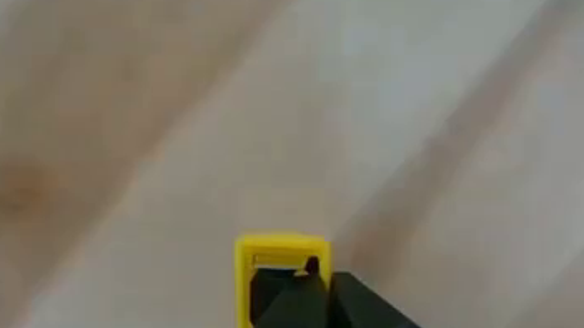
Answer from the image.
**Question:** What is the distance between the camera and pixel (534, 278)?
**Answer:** It's 16.9 centimeters away.

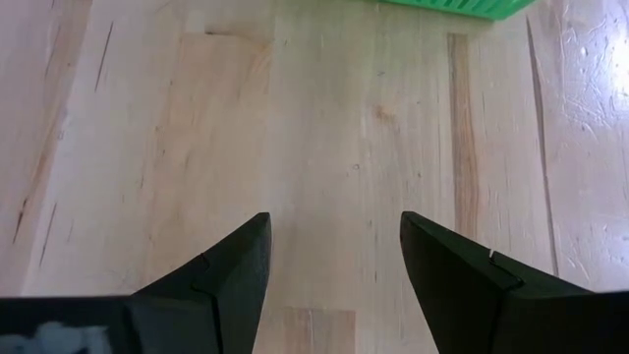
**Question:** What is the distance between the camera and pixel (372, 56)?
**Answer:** It's 15.7 centimeters away.

